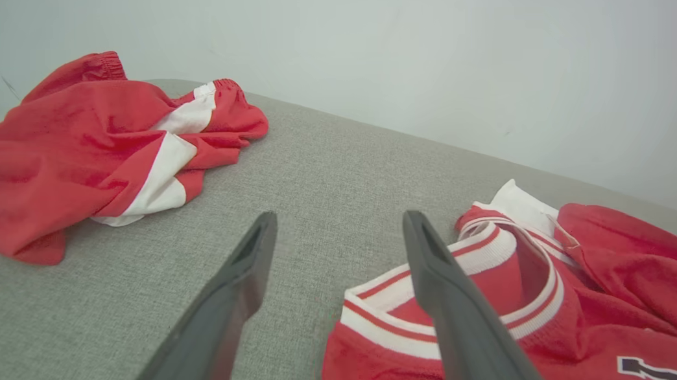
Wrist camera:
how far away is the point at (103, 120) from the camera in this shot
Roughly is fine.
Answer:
22 centimeters
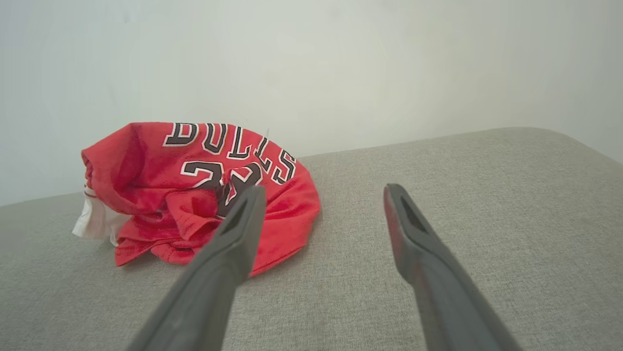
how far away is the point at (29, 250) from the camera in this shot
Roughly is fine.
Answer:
35 centimeters
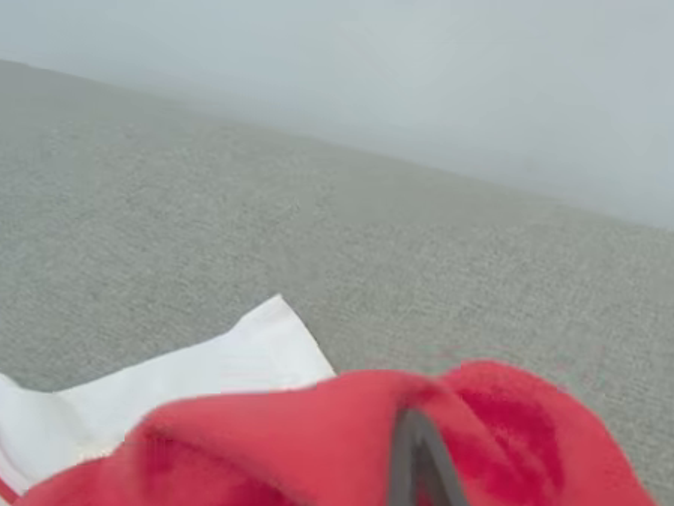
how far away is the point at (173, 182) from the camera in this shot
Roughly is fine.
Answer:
38 centimeters
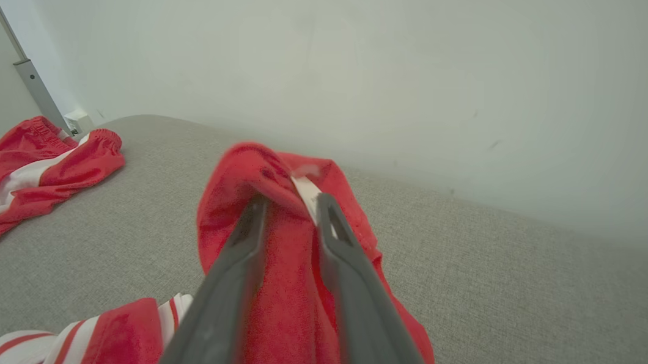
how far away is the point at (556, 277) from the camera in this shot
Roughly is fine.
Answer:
22 centimeters
